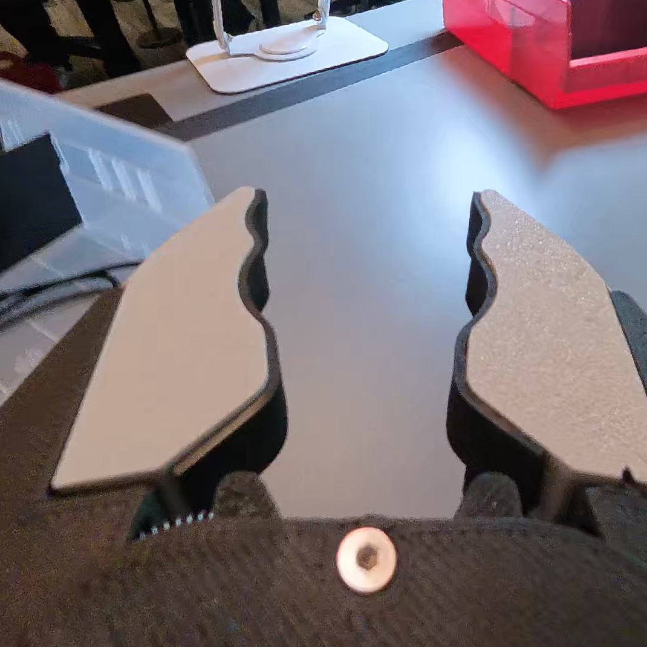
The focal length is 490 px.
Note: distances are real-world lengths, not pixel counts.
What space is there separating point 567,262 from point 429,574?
0.066 metres

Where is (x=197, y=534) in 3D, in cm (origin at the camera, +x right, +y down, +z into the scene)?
(-1.3, 2.1, 5.9)

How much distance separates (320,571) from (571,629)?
0.024m

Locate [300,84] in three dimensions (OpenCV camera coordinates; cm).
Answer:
(-2.6, -26.8, 50.9)

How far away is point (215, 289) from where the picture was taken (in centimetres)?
9.3

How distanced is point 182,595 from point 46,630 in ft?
0.039

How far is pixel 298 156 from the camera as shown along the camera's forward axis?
0.417m

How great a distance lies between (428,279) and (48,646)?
0.923ft

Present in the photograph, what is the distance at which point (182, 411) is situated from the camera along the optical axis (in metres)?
0.075

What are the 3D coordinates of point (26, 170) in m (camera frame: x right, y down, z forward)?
(-0.191, -0.102, 0.321)

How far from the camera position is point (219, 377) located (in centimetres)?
7.9

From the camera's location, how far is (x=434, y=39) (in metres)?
0.560

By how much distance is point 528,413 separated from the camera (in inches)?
2.78

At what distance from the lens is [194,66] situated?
55.7cm

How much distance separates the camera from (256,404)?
0.075m

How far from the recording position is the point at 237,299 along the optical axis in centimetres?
9.1
